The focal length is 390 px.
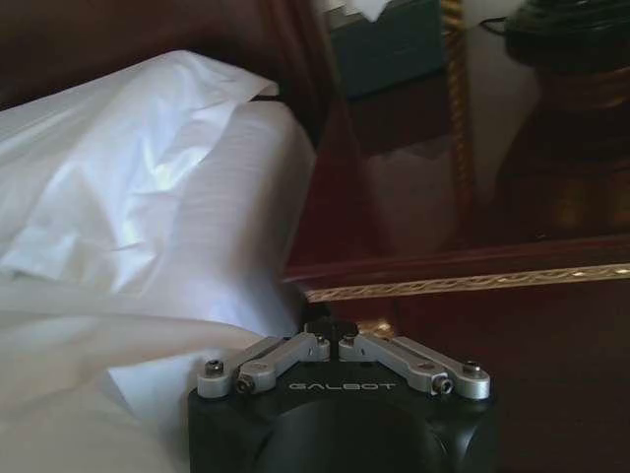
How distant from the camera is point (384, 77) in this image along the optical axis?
1.999 feet

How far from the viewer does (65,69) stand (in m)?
0.772

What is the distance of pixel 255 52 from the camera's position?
2.418 feet

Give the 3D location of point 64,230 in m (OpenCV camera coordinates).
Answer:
(-0.285, -0.011, 0.443)

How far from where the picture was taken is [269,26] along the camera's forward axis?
2.309ft

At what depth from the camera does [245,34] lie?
71.5 centimetres

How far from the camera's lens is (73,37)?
2.392 ft

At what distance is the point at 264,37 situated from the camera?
2.353 ft

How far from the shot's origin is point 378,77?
2.002 feet

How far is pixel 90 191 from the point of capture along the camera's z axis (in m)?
0.434

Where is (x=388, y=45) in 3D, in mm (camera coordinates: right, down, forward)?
(118, -295, 583)
